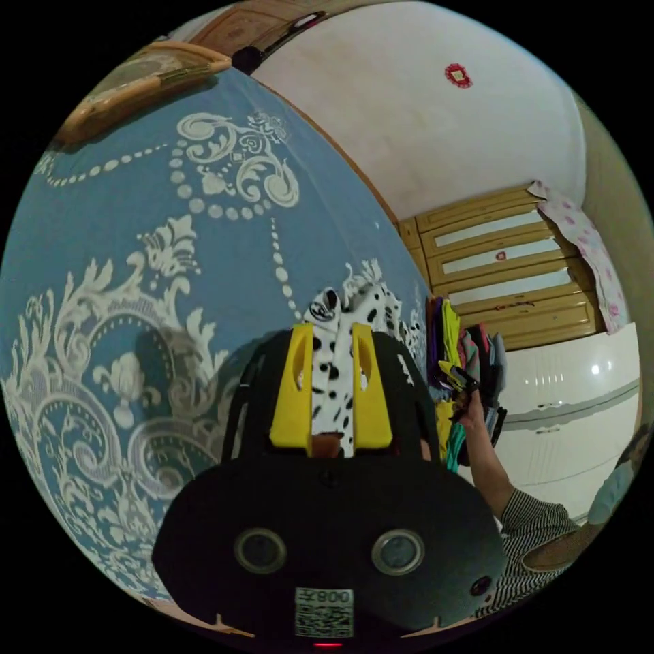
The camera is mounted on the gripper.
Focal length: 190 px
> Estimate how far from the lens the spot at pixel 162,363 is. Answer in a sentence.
It's roughly 12.6 centimeters from the lens.
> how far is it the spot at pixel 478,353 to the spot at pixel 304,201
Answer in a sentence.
My estimate is 130.1 centimeters.
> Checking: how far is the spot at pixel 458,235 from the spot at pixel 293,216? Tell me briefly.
About 229.2 centimeters apart.
